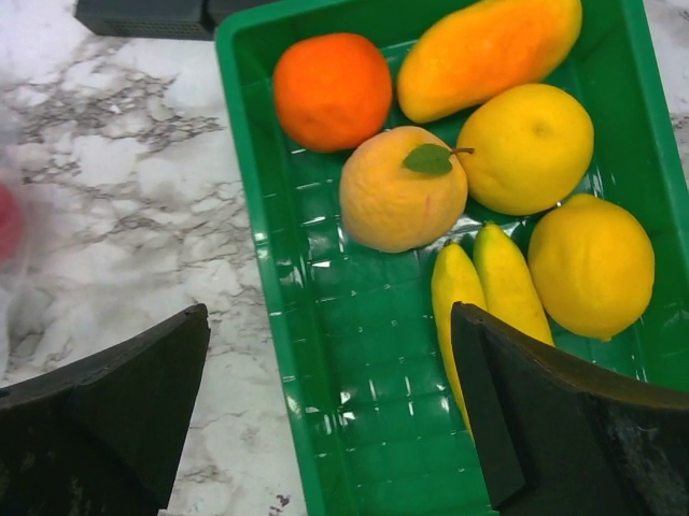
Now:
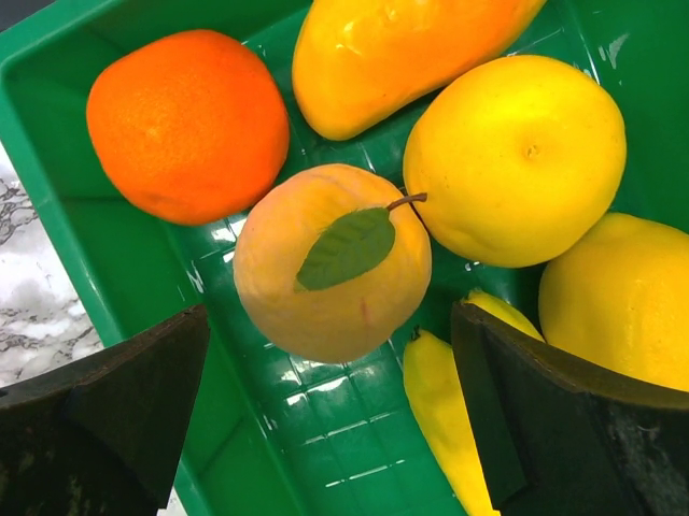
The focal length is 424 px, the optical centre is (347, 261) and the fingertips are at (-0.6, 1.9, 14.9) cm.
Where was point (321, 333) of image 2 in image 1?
[397, 214]
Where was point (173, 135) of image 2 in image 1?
[336, 83]
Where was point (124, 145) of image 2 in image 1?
[304, 84]
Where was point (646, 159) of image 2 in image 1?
[605, 158]
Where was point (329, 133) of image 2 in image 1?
[415, 116]
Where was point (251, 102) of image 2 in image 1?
[380, 80]
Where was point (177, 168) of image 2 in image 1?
[332, 102]
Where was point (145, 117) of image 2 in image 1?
[323, 69]
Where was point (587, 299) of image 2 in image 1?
[559, 236]
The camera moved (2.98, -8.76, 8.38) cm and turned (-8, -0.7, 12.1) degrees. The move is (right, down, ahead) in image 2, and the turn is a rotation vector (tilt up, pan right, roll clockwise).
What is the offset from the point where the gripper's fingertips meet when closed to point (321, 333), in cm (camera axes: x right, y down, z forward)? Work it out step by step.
Same point in image 1: (397, 214)
Lens distortion: small
Corrected for the turn = (397, 214) rotated by (8, 0.7, -12.1) degrees = (386, 143)
Disparity in y = 143 − 333 = -190 px
Pixels from centre = 143 − 261 = -118 px
Depth = (focal length × move down − pixels from centre × move ahead) / disparity = (424 × (-8.76) − (-118) × 8.38) / (-190) = (-3714.24 − (-988.84)) / (-190) = -2725.4 / (-190) = 14.3 cm
Right of the camera = (x − centre x) × depth / focal length = (321 − 347) × 14.3 / 424 = -0.9 cm
Down from the camera = (y − centre y) × depth / focal length = (333 − 261) × 14.3 / 424 = 2.4 cm
From the fingertips = (right, down, depth) − fingertips = (-0.9, 2.4, 14.3) − (-0.6, 1.9, 14.9) = (-0.3, 0.5, -0.6) cm
Between the fingers? yes
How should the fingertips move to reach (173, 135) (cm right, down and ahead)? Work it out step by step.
Same point in image 1: (336, 83)
Lens distortion: small
Corrected for the turn = (336, 83) rotated by (8, 0.7, -12.1) degrees = (294, 16)
Disparity in x = 294 − 173 = 121 px
Pixels from centre = 294 − 347 = -53 px
Depth = (focal length × move right − pixels from centre × move ahead) / disparity = (424 × 2.98 − (-53) × 8.38) / 121 = (1263.52 − (-444.14)) / 121 = 1707.66 / 121 = 14.1 cm
Right of the camera = (x − centre x) × depth / focal length = (173 − 347) × 14.1 / 424 = -5.8 cm
Down from the camera = (y − centre y) × depth / focal length = (135 − 261) × 14.1 / 424 = -4.2 cm
From the fingertips = (right, down, depth) − fingertips = (-5.8, -4.2, 14.1) − (-0.6, 1.9, 14.9) = (-5.2, -6.1, -0.8) cm
Between the fingers? no
